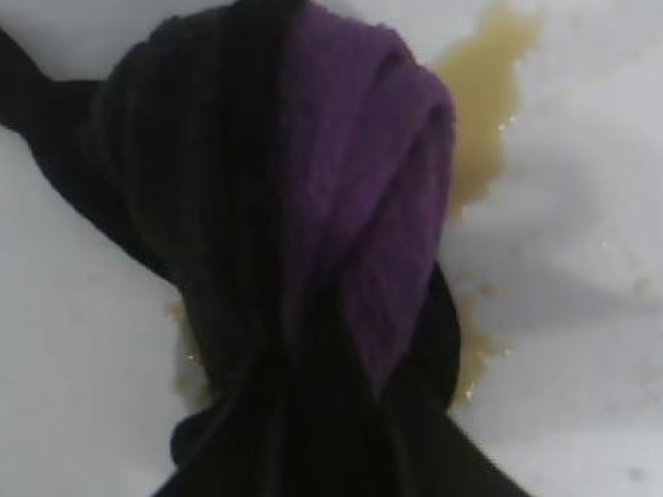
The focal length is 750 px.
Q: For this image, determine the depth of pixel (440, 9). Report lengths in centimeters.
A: About 14 cm
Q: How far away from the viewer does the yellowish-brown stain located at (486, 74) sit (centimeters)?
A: About 14 cm
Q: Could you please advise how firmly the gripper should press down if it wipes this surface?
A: Gently, with light, even pressure
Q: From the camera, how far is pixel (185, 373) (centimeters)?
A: About 16 cm
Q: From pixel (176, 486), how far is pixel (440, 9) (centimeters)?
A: About 10 cm
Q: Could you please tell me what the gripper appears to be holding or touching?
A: A purple cloth
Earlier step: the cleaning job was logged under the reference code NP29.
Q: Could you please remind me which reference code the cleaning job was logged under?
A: NP29
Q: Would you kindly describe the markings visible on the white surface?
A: Irregular yellowish-brown wet patches
